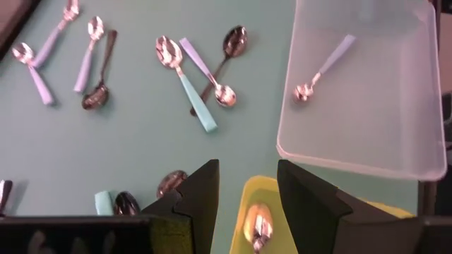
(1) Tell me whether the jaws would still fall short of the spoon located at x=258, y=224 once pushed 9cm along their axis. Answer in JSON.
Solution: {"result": true}
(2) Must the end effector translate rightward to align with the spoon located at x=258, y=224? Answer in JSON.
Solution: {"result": true}
